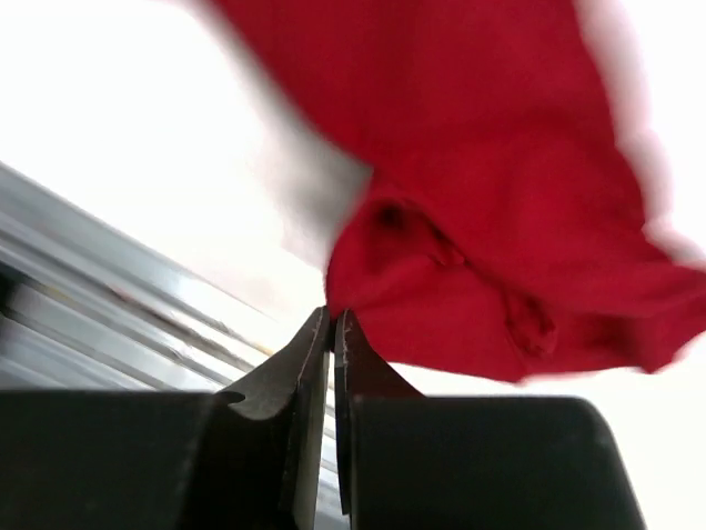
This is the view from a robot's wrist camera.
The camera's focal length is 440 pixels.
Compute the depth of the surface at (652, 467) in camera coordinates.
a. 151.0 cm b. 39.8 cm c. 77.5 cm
b
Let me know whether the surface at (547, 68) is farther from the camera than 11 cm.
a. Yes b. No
a
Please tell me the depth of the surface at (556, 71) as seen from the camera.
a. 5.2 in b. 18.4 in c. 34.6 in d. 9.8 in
d
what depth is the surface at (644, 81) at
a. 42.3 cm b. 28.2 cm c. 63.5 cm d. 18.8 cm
b
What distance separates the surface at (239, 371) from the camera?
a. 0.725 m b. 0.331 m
b
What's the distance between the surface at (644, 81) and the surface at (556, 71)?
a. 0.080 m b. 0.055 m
a
